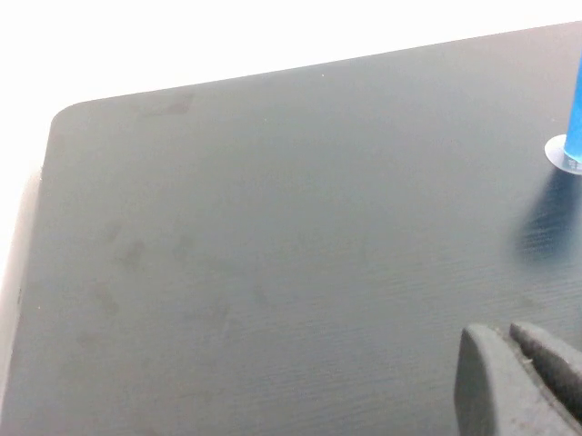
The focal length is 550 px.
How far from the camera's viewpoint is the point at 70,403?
0.370 metres

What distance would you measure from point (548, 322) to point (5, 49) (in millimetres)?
596

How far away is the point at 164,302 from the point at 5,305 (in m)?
0.161

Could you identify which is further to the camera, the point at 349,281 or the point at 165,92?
the point at 165,92

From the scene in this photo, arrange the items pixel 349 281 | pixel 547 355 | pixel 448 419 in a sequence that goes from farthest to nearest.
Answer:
pixel 349 281 > pixel 448 419 > pixel 547 355

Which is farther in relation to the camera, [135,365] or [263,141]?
[263,141]

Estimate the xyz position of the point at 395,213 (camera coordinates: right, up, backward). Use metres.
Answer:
(0.084, 0.009, -0.458)

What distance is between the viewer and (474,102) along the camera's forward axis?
55.7 centimetres

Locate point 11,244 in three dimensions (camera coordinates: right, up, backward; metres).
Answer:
(-0.270, -0.021, -0.535)

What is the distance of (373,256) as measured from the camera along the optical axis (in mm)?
428

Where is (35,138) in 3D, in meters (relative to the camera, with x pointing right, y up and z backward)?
(-0.292, 0.096, -0.631)

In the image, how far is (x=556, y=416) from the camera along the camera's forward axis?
0.080m

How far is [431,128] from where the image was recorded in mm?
533

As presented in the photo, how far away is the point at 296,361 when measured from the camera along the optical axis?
1.225 ft

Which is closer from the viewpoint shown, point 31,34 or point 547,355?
point 547,355

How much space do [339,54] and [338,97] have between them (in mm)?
108

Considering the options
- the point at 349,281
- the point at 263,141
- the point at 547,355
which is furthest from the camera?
the point at 263,141

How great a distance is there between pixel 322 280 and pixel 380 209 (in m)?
0.088

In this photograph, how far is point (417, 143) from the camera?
520mm

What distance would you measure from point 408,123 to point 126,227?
11.18 inches

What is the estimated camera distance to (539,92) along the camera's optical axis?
1.820 ft

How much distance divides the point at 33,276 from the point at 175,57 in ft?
1.068

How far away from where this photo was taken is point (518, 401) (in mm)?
82
